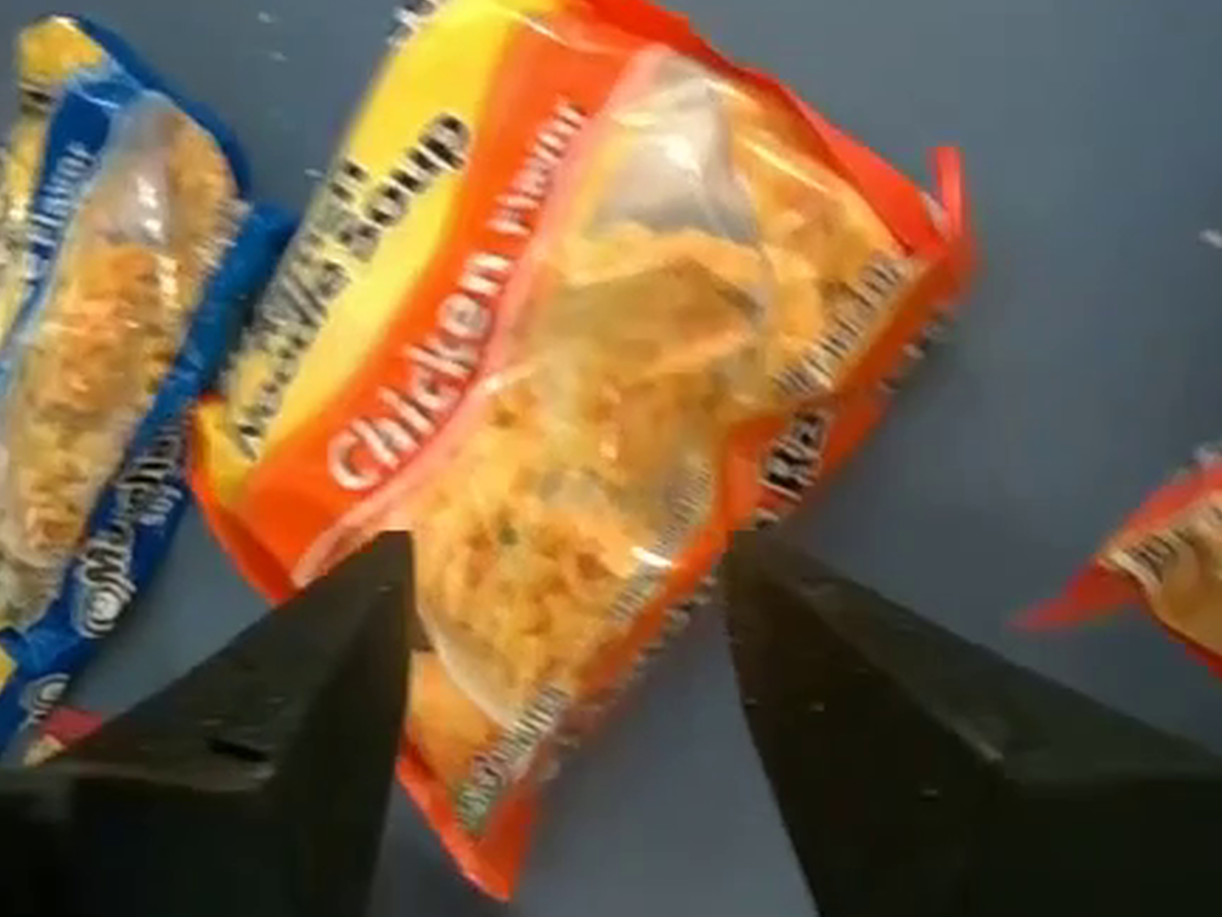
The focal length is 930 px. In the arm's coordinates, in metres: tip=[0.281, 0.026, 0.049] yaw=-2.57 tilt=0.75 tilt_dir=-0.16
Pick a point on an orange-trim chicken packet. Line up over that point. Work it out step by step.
Orange-trim chicken packet: at (591, 404)
Spot straight below the gripper: (691, 570)
Offset right in the image: about -0.012 m
Offset up in the image: about 0.024 m
Image right, in the arm's axes = (cos(yaw), sin(yaw)) = (cos(-2.57), sin(-2.57)) = (-0.841, -0.541)
Image up, in the arm's axes = (-sin(yaw), cos(yaw)) = (0.541, -0.841)
Move = offset right * image right + offset up * image up = -0.012 * (-0.841, -0.541) + 0.024 * (0.541, -0.841) = (0.023, -0.014) m
Goal = tip + move = (0.281, 0.026) + (0.023, -0.014) = (0.304, 0.012) m
Distance to move = sqrt(0.023^2 + (-0.014)^2) = 0.027 m
Lined up to begin with (within 0.02 m)? 0.027 >= 0.02, so no
